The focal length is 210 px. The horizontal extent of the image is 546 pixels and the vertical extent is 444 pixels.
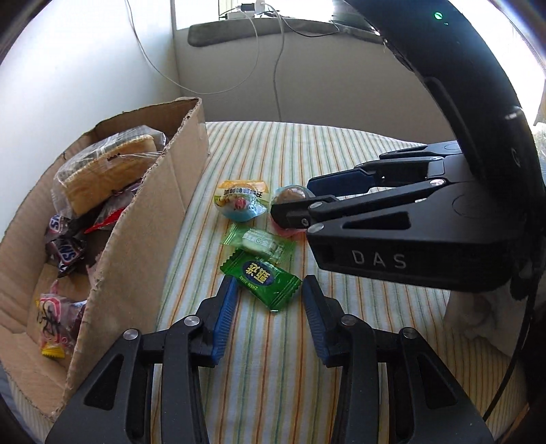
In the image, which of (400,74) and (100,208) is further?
(400,74)

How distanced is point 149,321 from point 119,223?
5.9cm

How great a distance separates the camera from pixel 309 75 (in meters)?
0.450

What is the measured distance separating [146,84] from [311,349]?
559mm

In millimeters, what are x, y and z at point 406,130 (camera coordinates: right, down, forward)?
(450, -307, 518)

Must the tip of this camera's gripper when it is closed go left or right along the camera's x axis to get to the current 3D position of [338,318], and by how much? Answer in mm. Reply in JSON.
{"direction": "right", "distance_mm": 30}

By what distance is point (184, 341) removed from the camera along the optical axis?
2.46 inches

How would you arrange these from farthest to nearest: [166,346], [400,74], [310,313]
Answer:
[400,74] → [310,313] → [166,346]

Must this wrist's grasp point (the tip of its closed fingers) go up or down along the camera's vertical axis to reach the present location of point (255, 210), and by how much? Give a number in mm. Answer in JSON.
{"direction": "up", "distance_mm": 45}

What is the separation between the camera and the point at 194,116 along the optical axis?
0.491 feet

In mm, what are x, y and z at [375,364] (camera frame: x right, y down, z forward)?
(35, 45, 50)

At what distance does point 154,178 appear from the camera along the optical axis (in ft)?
0.335

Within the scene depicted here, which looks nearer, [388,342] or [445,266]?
[445,266]

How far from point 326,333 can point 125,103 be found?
1.603 feet

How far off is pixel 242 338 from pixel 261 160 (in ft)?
0.528

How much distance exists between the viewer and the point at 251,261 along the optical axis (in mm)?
123

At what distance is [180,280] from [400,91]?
2.256 ft

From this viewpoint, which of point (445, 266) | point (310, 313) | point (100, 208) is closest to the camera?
point (445, 266)

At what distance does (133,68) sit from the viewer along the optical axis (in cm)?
28.2

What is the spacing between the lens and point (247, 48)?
404mm

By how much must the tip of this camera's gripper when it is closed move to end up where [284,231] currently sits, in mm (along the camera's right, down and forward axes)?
(11, -31, 5)

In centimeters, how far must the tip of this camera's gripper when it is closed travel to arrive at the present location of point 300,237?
3.7

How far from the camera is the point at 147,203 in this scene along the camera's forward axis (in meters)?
0.099

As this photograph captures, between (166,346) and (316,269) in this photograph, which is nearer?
(166,346)

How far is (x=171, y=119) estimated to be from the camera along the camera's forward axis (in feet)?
0.604

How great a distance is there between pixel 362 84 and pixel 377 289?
574 millimetres

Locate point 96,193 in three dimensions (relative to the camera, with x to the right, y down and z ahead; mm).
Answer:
(-123, -23, 111)
